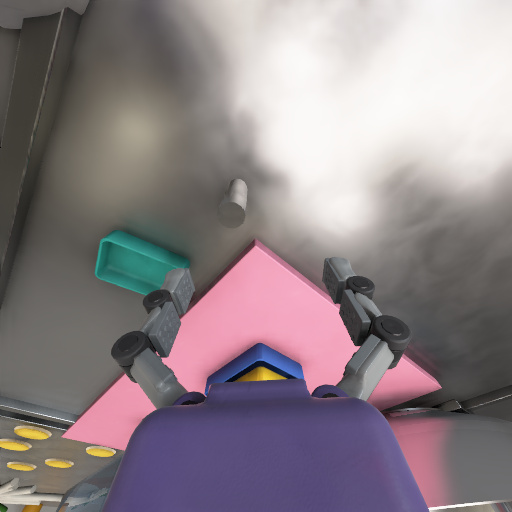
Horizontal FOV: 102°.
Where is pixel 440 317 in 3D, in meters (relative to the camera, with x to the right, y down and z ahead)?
(0.280, 0.093, 0.313)

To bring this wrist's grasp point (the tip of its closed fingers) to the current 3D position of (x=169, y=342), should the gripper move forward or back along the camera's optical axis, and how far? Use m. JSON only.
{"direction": "back", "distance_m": 0.033}

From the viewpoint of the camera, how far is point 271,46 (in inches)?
5.93

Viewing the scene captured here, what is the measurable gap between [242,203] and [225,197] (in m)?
0.014

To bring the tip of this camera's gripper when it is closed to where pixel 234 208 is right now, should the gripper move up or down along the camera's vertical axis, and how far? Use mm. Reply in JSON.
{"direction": "up", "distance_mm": 44}

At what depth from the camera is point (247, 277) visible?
0.799 feet

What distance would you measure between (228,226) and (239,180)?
6.7cm

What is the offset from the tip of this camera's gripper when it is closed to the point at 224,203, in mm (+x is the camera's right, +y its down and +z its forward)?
(-22, -47, 12)

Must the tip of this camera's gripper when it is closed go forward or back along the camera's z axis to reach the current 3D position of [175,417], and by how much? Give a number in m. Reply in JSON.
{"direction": "back", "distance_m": 0.080}

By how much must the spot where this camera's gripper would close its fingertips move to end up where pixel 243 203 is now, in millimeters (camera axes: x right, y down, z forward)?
(-10, -50, 24)

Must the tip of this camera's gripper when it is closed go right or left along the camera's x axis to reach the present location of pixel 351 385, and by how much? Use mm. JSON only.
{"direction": "right", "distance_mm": 31}

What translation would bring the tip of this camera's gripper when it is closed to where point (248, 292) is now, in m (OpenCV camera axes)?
(-0.010, 0.034, 0.127)

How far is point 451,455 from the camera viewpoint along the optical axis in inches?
11.98

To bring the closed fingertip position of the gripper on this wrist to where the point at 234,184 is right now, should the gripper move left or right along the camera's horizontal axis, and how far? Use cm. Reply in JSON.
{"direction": "left", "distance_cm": 2.0}

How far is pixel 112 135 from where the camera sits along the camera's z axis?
0.180 metres

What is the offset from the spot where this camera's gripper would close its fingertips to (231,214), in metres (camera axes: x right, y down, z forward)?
(-0.018, -0.040, 0.016)

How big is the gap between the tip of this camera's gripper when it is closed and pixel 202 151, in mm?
130

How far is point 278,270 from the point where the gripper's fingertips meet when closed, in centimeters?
11.2

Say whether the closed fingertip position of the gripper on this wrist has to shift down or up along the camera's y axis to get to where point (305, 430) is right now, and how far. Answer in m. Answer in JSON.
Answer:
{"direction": "down", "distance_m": 0.027}

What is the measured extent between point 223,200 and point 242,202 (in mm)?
14
